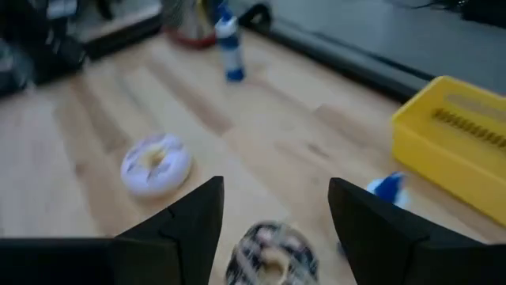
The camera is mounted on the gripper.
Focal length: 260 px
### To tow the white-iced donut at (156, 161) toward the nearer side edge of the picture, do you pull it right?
no

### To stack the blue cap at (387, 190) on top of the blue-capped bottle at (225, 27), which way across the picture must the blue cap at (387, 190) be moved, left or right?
left

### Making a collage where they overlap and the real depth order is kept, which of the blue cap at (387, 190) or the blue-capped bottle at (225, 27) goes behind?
the blue-capped bottle

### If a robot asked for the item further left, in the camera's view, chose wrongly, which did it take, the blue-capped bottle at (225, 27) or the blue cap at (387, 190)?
the blue cap

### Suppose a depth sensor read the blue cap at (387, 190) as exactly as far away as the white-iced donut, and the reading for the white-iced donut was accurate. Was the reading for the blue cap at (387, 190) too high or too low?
too high

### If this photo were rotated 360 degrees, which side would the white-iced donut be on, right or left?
left

